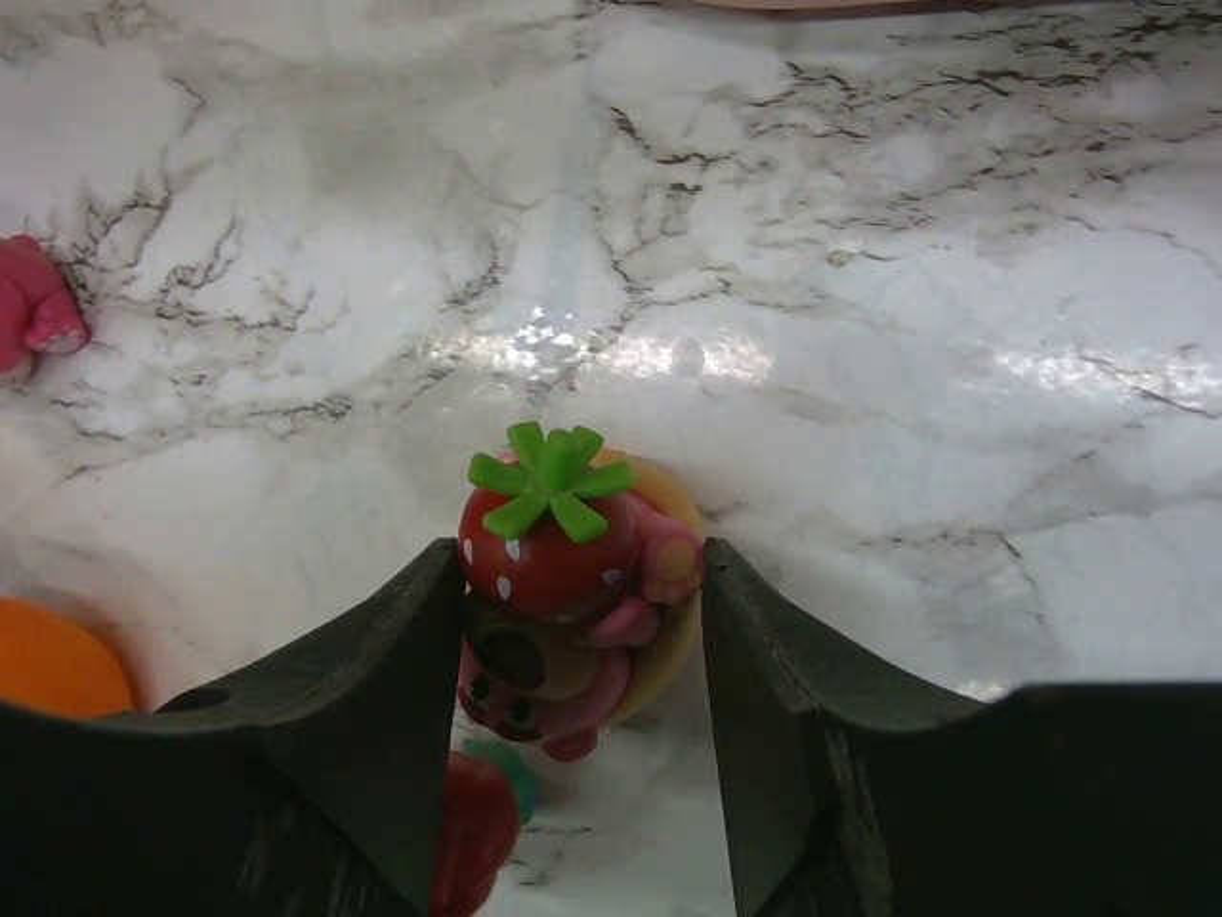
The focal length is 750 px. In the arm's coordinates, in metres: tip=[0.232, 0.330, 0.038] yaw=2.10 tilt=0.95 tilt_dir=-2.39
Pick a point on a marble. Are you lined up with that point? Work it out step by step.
Marble: at (881, 276)
Going straight down, the gripper lands at: (585, 561)
Offset right in the image ≈ 0.058 m
Offset up in the image ≈ 0.058 m
Image right, in the arm's axes = (cos(yaw), sin(yaw)) = (cos(2.10), sin(2.10)) = (-0.505, 0.863)
Image up, in the arm's axes = (-sin(yaw), cos(yaw)) = (-0.863, -0.505)
Move = offset right · image right + offset up · image up = 0.058 · (-0.505, 0.863) + 0.058 · (-0.863, -0.505) = (-0.079, 0.021) m
New position = tip + move = (0.232, 0.330) + (-0.079, 0.021) = (0.153, 0.351) m
Distance to move = √((-0.079)² + 0.021²) = 0.082 m
Lined up (within 0.02 m)? 0.082 ≥ 0.02, so no
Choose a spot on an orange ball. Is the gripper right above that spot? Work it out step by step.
Orange ball: at (58, 669)
Going straight down, the gripper lands at: (585, 561)
Offset right in the image ≈ -0.133 m
Offset up in the image ≈ -0.028 m
Image right, in the arm's axes = (cos(yaw), sin(yaw)) = (cos(2.10), sin(2.10)) = (-0.505, 0.863)
Image up, in the arm's axes = (-sin(yaw), cos(yaw)) = (-0.863, -0.505)
Move = offset right · image right + offset up · image up = -0.133 · (-0.505, 0.863) + (-0.028) · (-0.863, -0.505) = (0.091, -0.101) m
New position = tip + move = (0.232, 0.330) + (0.091, -0.101) = (0.323, 0.229) m
Distance to move = √(0.091² + (-0.101)²) = 0.136 m
Lined up (within 0.02 m)? 0.136 ≥ 0.02, so no
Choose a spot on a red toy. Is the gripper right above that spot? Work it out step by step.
Red toy: at (41, 316)
Going straight down, the gripper lands at: (585, 561)
Offset right in the image ≈ -0.159 m
Offset up in the image ≈ 0.064 m
Image right, in the arm's axes = (cos(yaw), sin(yaw)) = (cos(2.10), sin(2.10)) = (-0.505, 0.863)
Image up, in the arm's axes = (-sin(yaw), cos(yaw)) = (-0.863, -0.505)
Move = offset right · image right + offset up · image up = -0.159 · (-0.505, 0.863) + 0.064 · (-0.863, -0.505) = (0.025, -0.170) m
New position = tip + move = (0.232, 0.330) + (0.025, -0.170) = (0.257, 0.160) m
Distance to move = √(0.025² + (-0.170)²) = 0.172 m
Lined up (within 0.02 m)? 0.172 ≥ 0.02, so no
